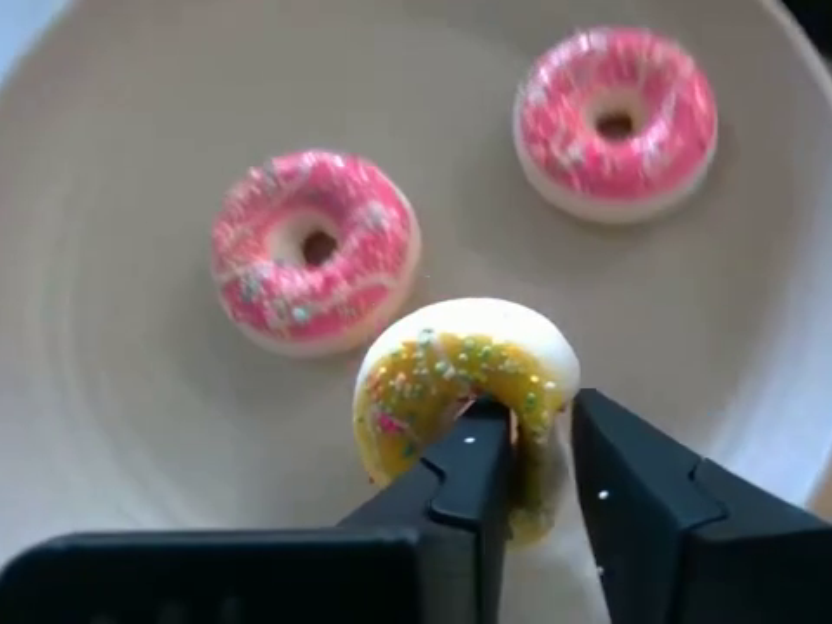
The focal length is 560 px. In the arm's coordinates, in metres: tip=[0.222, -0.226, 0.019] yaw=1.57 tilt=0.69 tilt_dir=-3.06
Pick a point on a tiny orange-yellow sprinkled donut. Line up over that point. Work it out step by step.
Tiny orange-yellow sprinkled donut: pixel (449, 382)
Spot straight below the gripper: (547, 408)
Gap right in the picture ~ -0.017 m
Gap up in the picture ~ 0.003 m
Picture right, in the arm's axes = (cos(yaw), sin(yaw)) = (cos(1.57), sin(1.57)) = (0.001, 1.000)
Picture up, in the arm's axes = (-sin(yaw), cos(yaw)) = (-1.000, 0.001)
Move = gap right * picture right + gap up * picture up = -0.017 * (0.001, 1.000) + 0.003 * (-1.000, 0.001) = (-0.003, -0.017) m
New position = tip + move = (0.222, -0.226) + (-0.003, -0.017) = (0.219, -0.243) m
Length of the move = sqrt((-0.003)**2 + (-0.017)**2) = 0.017 m
Lined up to begin with (within 0.02 m)? 0.017 < 0.02, so yes
